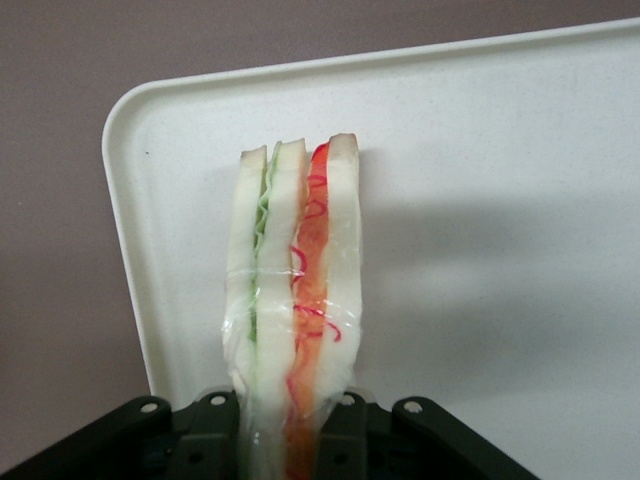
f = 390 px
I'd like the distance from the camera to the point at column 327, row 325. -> It's 4.9 in away.
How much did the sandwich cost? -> The photo doesn't show the sandwich's price, so I can't tell.
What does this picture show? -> A black gripper holds a plastic-wrapped sandwich with green and orange-red fillings over a pale tray on a brownish surface.
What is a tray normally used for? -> Carrying or holding items
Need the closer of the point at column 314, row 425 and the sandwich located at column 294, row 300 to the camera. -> I'd say the point at column 314, row 425.
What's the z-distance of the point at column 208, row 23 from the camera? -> Roughly 7.5 in.
